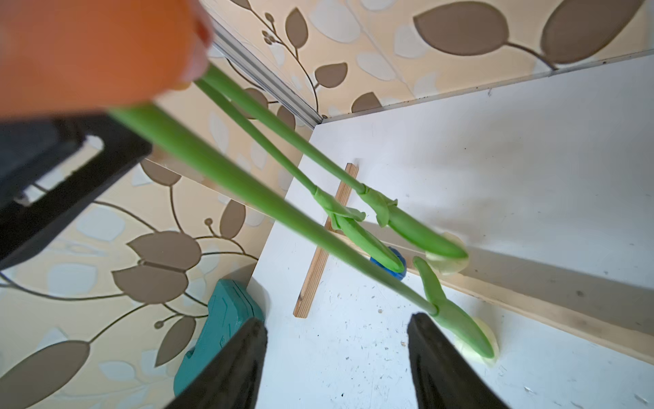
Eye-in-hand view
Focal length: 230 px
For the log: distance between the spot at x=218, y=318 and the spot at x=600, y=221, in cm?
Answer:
61.1
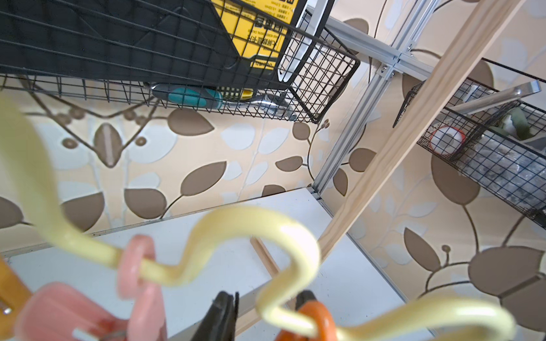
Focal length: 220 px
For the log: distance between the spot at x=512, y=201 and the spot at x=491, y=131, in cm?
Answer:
10.2
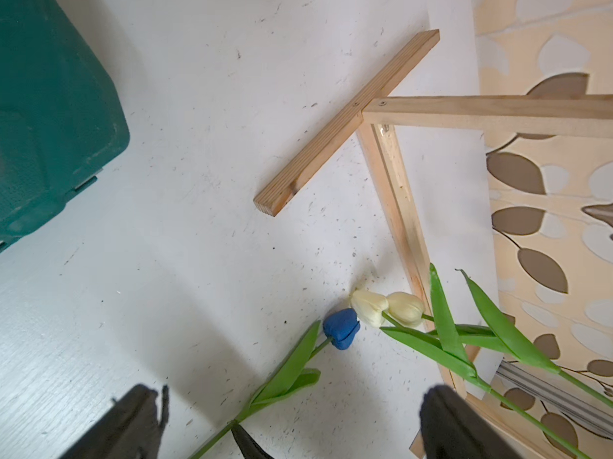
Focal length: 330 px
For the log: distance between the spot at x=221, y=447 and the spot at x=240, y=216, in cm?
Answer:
21.4
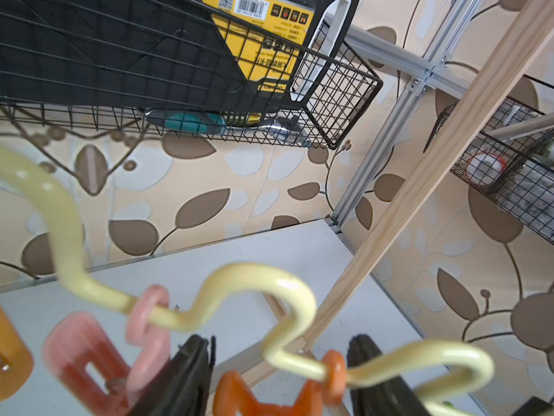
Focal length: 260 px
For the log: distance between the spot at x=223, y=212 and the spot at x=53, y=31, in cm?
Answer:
42.2
